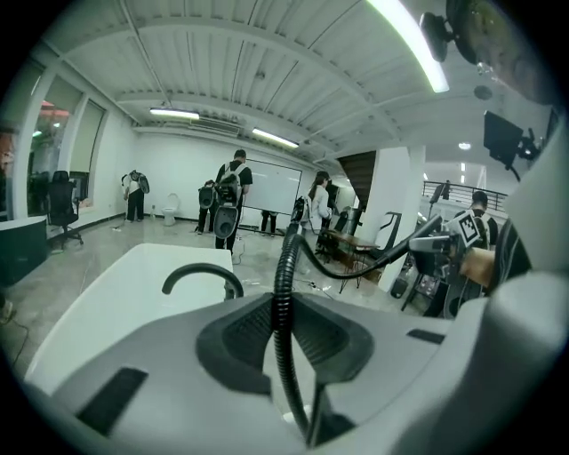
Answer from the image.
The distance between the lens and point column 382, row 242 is 2.33 metres.
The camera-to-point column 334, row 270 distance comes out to 2.33 metres.
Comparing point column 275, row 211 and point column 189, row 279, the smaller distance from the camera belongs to point column 189, row 279.
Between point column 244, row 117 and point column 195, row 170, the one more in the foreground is point column 244, row 117.
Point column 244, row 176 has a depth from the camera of 1.71 metres.
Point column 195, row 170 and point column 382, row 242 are 4.88 metres apart.
